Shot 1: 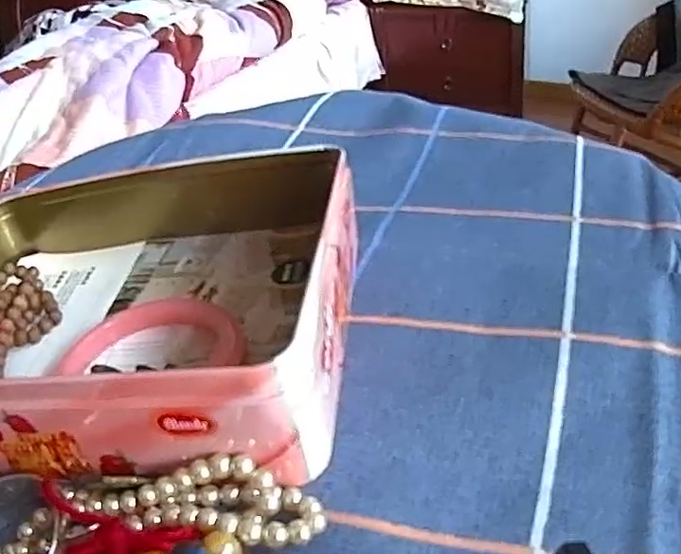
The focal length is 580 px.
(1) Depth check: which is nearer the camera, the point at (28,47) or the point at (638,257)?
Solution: The point at (638,257).
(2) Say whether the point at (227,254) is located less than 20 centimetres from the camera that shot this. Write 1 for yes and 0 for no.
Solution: 0
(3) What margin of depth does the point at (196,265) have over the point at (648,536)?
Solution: 14.4 centimetres.
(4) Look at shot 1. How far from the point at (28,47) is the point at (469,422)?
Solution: 150.8 centimetres.
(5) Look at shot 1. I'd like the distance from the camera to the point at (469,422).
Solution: 17.5 centimetres.
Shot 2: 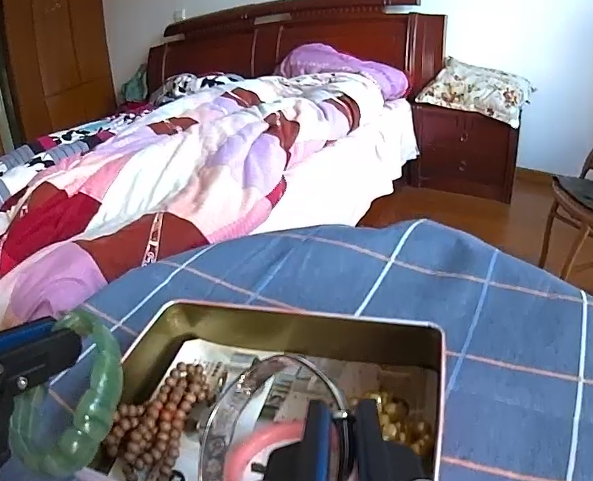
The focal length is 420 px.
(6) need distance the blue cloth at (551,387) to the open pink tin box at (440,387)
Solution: 10.3 centimetres.
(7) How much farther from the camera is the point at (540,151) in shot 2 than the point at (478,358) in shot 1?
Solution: 178.4 centimetres.
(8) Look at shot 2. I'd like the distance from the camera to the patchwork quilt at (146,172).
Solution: 84.3 centimetres.
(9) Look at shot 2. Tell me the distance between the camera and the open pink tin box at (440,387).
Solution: 19.4 centimetres.
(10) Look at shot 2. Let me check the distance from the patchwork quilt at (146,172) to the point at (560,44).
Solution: 205.0 centimetres.
